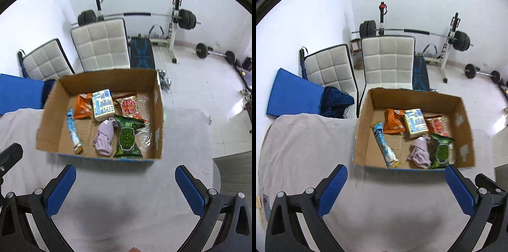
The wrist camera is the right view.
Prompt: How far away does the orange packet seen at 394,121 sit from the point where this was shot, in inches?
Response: I'd estimate 16in.

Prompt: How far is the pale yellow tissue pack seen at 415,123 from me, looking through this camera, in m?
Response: I'd say 0.40m.

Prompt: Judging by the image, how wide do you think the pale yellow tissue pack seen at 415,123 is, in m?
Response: I'd say 0.07m.

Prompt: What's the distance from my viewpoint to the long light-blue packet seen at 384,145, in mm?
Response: Close to 380mm.

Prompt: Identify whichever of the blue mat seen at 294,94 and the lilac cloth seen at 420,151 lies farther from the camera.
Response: The farther one is the blue mat.

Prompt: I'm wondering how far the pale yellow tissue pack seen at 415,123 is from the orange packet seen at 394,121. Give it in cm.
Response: It's about 7cm.

